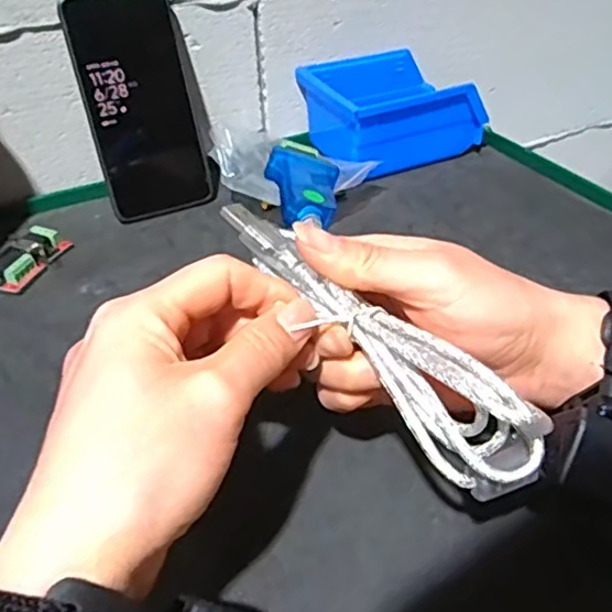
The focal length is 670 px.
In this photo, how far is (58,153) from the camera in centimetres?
52.0

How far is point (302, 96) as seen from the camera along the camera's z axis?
588 mm

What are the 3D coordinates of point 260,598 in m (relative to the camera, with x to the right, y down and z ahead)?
(-0.018, 0.116, 0.279)

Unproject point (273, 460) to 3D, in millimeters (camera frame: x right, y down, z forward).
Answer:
(-15, 75, 336)

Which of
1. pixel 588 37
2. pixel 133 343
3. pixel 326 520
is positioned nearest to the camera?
pixel 133 343

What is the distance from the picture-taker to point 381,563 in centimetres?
28.8

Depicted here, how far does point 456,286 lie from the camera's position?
0.852 feet

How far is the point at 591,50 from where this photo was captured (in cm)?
73.4

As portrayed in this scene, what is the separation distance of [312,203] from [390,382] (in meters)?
0.091

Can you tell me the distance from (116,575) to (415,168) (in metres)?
0.463

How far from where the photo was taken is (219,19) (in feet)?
1.706

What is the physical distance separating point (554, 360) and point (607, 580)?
91 mm

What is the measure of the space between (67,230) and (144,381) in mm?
335

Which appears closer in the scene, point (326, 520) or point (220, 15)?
point (326, 520)

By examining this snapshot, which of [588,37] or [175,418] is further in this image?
[588,37]

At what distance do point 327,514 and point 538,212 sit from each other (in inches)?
12.17

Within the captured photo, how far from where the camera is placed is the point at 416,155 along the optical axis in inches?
22.31

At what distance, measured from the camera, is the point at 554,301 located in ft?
0.898

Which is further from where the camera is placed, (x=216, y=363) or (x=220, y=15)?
(x=220, y=15)

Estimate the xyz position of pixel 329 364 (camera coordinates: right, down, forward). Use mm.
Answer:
(10, 23, 274)

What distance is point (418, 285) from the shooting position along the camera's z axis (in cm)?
26.1

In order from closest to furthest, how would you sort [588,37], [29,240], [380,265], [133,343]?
[133,343], [380,265], [29,240], [588,37]

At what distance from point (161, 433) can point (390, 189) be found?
38.4 cm
